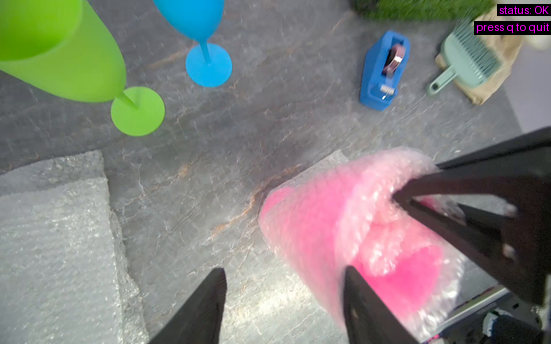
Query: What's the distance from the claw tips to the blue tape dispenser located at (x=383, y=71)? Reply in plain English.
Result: Straight-line range from the fingertips to the blue tape dispenser located at (x=383, y=71): 37.2 cm.
